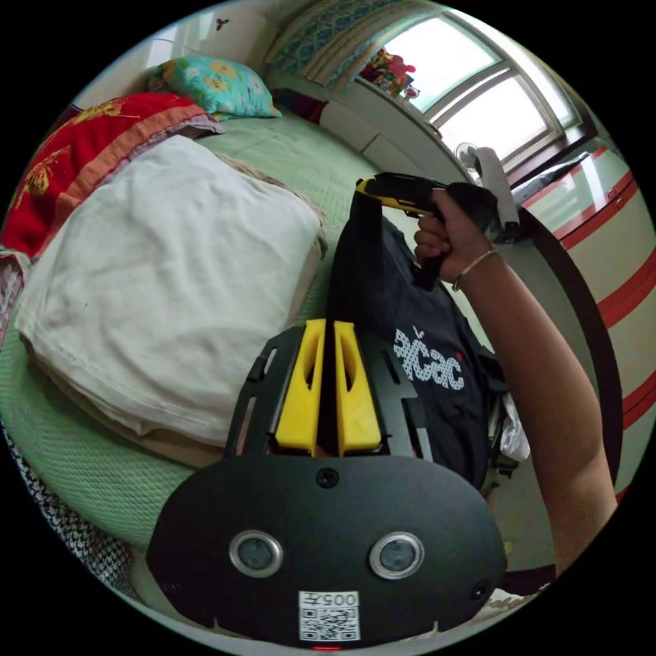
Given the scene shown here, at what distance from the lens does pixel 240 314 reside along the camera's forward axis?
206mm

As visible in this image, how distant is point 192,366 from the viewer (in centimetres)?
16.1

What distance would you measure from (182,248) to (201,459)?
251 mm

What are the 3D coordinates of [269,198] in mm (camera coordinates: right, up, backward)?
(-116, 248, -293)

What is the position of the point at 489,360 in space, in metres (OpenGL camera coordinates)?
(0.691, -0.120, -0.673)

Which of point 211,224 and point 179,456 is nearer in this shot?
point 179,456

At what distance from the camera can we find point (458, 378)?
0.551 metres

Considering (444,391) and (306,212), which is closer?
(306,212)

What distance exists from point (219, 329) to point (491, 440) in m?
0.957

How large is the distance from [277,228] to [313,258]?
0.089m

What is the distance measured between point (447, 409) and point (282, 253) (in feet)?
1.835

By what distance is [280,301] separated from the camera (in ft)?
0.818

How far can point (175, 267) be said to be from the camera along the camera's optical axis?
0.172 meters

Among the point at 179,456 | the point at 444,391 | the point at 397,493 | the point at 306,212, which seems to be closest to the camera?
the point at 397,493

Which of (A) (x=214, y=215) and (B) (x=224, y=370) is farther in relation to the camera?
(A) (x=214, y=215)

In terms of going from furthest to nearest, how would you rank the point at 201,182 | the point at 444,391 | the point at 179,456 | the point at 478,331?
the point at 478,331 > the point at 444,391 > the point at 201,182 > the point at 179,456

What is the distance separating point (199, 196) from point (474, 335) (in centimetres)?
105.9

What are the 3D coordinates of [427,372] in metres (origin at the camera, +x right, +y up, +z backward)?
(0.245, -0.102, -0.455)

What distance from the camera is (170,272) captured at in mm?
167

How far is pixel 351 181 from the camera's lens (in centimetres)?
73.5

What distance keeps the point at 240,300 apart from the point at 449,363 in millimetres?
602

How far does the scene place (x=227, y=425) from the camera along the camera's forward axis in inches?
6.65

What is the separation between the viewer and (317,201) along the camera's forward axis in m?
0.484
